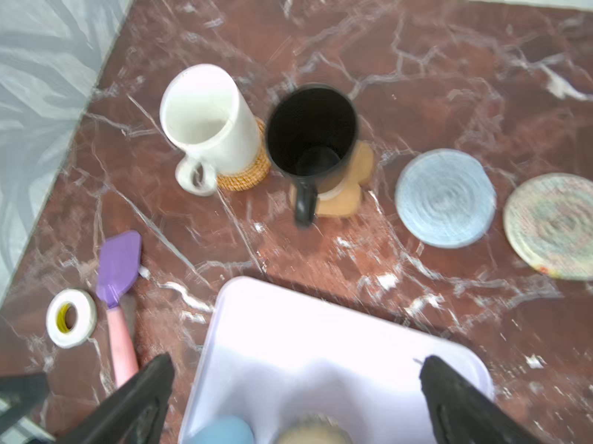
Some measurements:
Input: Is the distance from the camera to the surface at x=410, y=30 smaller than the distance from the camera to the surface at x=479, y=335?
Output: No
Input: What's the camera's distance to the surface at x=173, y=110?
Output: Roughly 28.6 centimetres from the viewpoint.
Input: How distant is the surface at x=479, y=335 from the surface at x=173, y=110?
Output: Estimated: 41.1 centimetres.
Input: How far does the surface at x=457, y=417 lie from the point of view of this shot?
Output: That's 7.4 centimetres.
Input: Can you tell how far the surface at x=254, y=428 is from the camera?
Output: It's roughly 29.2 centimetres from the lens.
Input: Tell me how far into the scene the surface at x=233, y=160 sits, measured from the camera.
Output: Close to 30.1 centimetres.
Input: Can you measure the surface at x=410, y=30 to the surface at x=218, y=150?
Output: They're about 30.5 centimetres apart.
